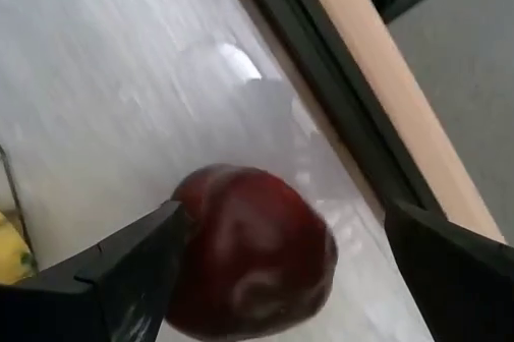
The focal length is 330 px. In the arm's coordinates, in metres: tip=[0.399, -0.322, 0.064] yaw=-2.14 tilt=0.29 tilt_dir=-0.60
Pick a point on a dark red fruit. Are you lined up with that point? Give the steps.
Dark red fruit: at (250, 250)
Going straight down, the gripper lands at: (285, 216)
Offset right in the image ≈ -0.011 m
Offset up in the image ≈ -0.008 m
Image right, in the arm's axes = (cos(yaw), sin(yaw)) = (cos(-2.14), sin(-2.14)) = (-0.539, -0.842)
Image up, in the arm's axes = (-sin(yaw), cos(yaw)) = (0.842, -0.539)
Move = offset right · image right + offset up · image up = -0.011 · (-0.539, -0.842) + (-0.008) · (0.842, -0.539) = (-0.001, 0.014) m
Goal = tip + move = (0.399, -0.322) + (-0.001, 0.014) = (0.398, -0.308) m
Length of the move = √((-0.001)² + 0.014²) = 0.014 m
Lined up (within 0.02 m)? 0.014 < 0.02, so yes
